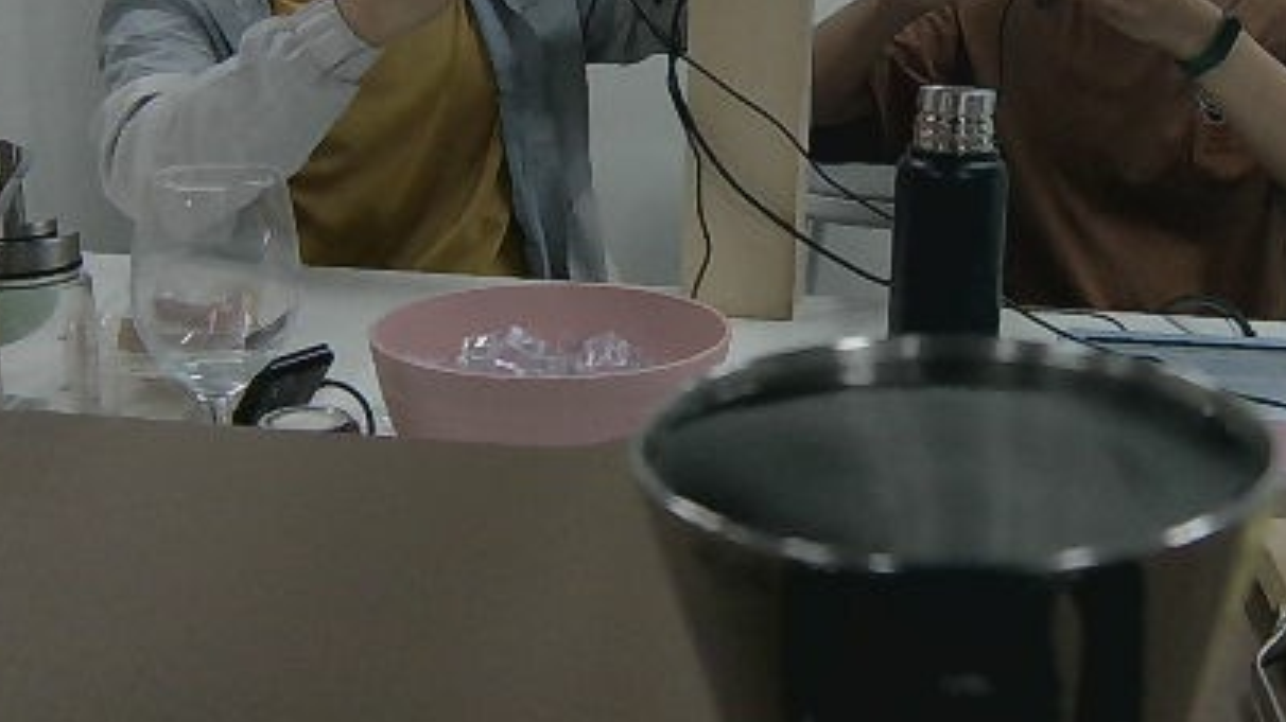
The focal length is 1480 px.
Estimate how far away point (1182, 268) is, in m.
1.56
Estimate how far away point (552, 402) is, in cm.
71.8
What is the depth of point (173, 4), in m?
1.41
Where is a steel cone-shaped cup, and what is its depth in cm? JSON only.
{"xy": [1004, 647], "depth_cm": 17.6}
